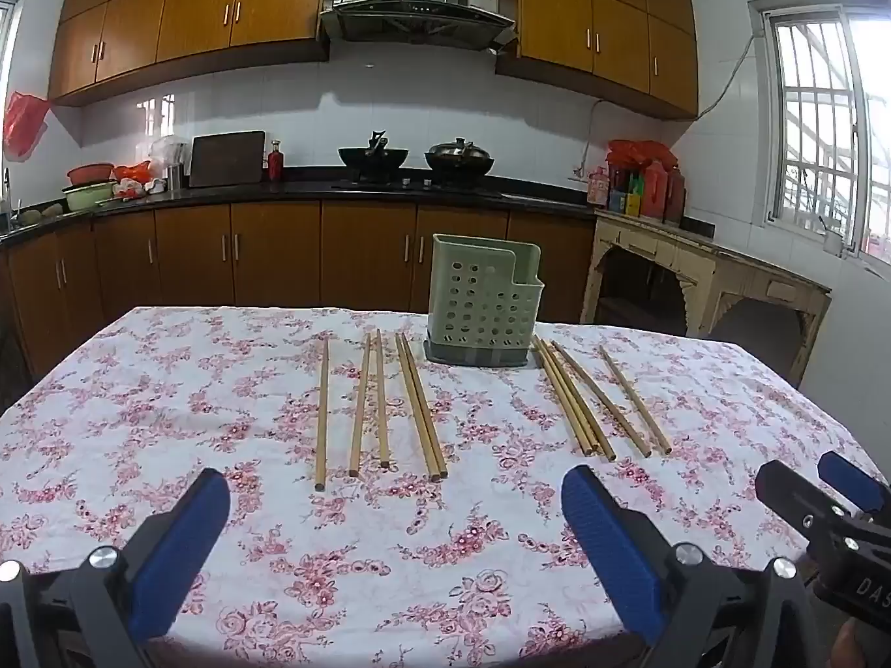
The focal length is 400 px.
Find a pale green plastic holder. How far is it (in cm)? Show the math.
Pixel: (484, 295)
Endpoints: (429, 298), (537, 306)
Apparent size = √((537 − 429)² + (306 − 298)²) = 108 px
Real size ≈ 12.9 cm
Distance = focal length × real size ÷ apparent size = 400 × 12.9 ÷ 108 = 47.8 cm
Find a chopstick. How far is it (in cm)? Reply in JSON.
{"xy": [607, 357], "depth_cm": 52.7}
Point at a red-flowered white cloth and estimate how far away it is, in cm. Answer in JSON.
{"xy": [400, 593], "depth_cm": 20.6}
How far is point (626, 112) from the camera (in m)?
1.76
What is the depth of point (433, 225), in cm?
153.5
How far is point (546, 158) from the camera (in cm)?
190.7
